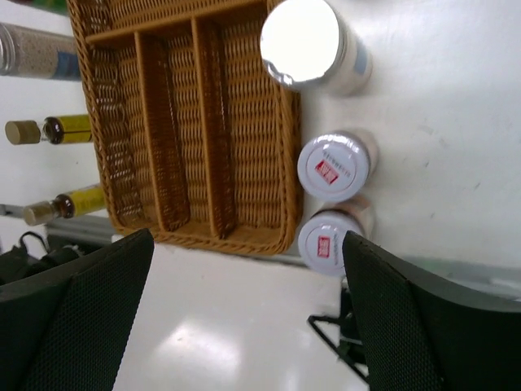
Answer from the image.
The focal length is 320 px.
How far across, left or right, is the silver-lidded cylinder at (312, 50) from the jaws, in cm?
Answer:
Estimate: 3.9 cm to the right.
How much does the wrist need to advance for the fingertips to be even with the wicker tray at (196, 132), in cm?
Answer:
Roughly 26.5 cm ahead of the tips.
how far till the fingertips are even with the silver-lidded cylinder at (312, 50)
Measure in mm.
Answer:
Still 128 mm.
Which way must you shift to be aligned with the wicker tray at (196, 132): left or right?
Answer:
For the wicker tray at (196, 132), it's left.
